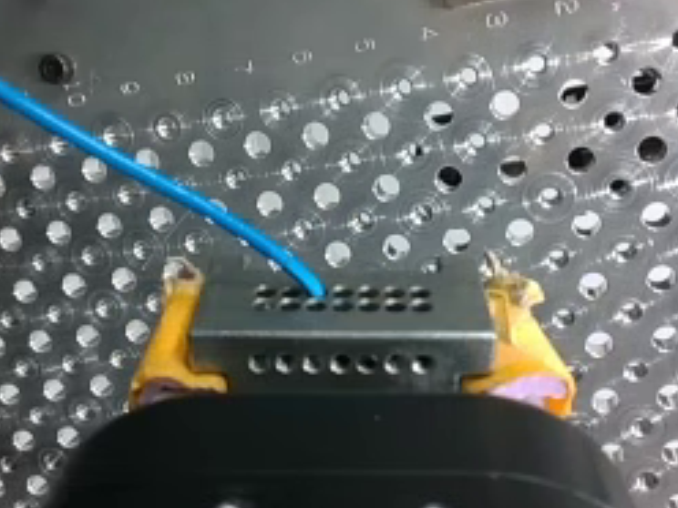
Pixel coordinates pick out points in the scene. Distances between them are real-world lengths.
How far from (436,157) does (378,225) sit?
0.098ft

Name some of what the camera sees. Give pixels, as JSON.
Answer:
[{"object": "blue cable", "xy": [34, 110]}, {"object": "grey connector", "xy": [337, 334]}]

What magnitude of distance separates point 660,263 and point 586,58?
73 mm

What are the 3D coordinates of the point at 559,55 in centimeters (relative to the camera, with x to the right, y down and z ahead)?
(7.0, -6.3, 26.3)

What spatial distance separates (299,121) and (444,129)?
0.048 metres

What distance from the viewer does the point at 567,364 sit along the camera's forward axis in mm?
294

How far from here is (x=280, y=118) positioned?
10.66 inches

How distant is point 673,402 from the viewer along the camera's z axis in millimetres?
289

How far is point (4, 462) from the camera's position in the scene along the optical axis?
332 millimetres

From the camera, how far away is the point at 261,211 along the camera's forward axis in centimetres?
28.0

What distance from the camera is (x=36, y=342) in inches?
12.38

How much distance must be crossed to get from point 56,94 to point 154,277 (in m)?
0.071

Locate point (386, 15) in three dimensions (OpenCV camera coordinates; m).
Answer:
(0.015, -0.075, 0.262)

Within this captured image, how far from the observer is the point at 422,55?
0.265 meters

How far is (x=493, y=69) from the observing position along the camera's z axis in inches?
10.45
